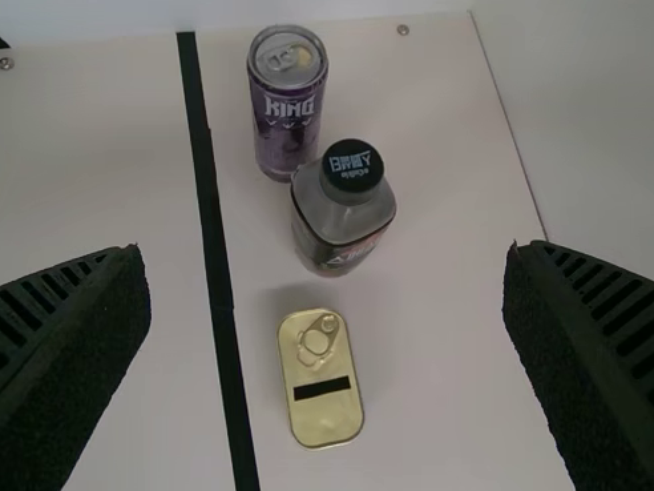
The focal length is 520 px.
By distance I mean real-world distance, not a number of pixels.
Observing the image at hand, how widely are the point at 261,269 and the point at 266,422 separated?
0.127m

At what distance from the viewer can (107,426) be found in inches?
16.58

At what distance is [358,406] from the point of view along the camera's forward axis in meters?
0.395

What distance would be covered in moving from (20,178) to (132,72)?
143 millimetres

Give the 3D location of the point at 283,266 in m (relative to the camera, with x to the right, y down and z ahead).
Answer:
(-0.038, 0.019, 0.471)

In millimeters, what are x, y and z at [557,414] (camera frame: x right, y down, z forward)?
(39, 28, 86)

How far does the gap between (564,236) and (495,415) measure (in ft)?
0.574

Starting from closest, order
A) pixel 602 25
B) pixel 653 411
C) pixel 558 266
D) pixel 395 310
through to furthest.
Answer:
1. pixel 653 411
2. pixel 558 266
3. pixel 602 25
4. pixel 395 310

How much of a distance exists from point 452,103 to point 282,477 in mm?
389

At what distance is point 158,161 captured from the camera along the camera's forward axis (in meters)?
0.491

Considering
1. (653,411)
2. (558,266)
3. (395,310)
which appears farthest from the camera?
(395,310)

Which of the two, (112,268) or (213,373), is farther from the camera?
(213,373)

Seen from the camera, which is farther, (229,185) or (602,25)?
(229,185)

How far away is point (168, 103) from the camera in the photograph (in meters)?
0.511

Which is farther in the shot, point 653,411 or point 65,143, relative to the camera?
point 65,143

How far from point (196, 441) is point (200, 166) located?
23.8 cm

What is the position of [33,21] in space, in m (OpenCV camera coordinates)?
(-0.271, -0.207, 0.492)

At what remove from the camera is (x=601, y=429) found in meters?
0.070

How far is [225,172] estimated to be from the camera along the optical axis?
0.493m

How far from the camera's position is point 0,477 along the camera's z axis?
0.069 metres

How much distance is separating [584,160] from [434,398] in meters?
0.241

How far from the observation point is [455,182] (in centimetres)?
50.9

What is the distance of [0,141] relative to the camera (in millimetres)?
486
